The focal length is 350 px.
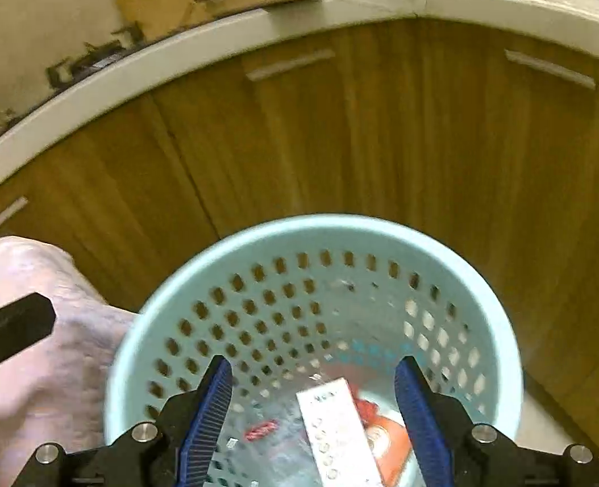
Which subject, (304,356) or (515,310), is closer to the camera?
(304,356)

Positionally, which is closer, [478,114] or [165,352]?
[165,352]

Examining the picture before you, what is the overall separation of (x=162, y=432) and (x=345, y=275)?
24.9cm

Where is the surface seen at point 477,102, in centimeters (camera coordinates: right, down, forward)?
(28.9, -24.3, 49.6)

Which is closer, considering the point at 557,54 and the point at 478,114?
the point at 557,54

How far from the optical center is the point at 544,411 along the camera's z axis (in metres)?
0.628

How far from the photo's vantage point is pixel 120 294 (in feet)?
1.784

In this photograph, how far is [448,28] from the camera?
0.460 m

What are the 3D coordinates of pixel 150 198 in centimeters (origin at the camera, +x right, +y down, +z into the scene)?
(-22.4, -7.2, 49.3)

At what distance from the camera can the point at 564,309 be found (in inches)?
18.98

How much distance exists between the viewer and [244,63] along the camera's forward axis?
0.449 metres

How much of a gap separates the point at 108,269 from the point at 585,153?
0.732 m

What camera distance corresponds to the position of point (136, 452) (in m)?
0.063

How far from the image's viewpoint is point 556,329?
1.692 ft

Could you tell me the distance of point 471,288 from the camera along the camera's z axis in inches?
8.09

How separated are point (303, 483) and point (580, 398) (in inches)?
23.61

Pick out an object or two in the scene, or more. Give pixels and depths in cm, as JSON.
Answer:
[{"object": "perforated round plastic basket", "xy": [499, 332], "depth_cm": 17.6}]

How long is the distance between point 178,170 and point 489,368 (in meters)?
0.468
